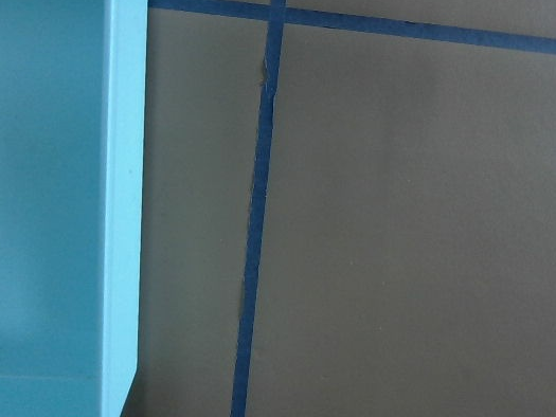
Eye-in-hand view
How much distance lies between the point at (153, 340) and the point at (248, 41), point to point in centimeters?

21.5 cm

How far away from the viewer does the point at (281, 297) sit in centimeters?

34.6 cm

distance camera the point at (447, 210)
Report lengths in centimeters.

34.2 cm

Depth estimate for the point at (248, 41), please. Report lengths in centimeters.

32.4 cm

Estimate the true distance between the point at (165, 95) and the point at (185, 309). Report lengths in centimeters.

14.7 cm

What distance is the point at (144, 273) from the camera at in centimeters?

33.9 cm

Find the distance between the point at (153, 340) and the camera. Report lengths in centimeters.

34.6 cm

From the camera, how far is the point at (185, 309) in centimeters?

34.4 cm

